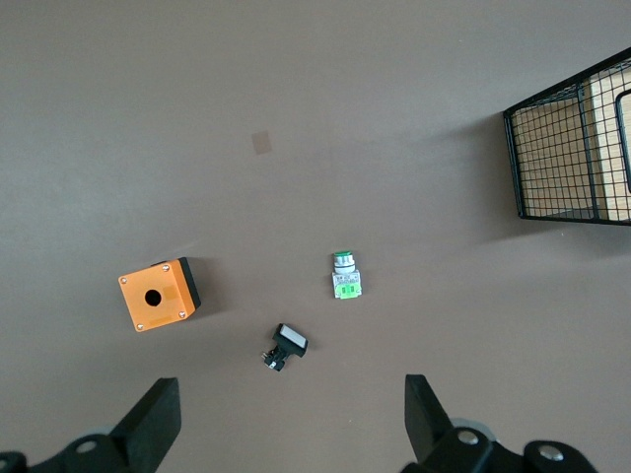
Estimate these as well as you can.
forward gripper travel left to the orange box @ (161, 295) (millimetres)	325
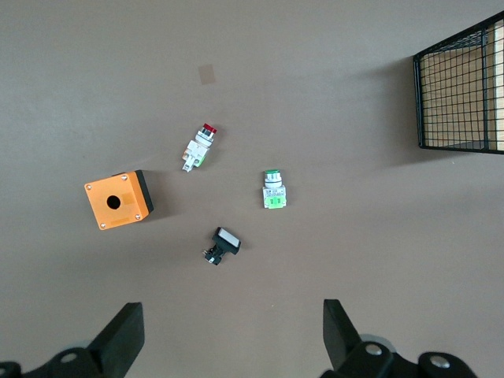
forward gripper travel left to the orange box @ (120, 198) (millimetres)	311
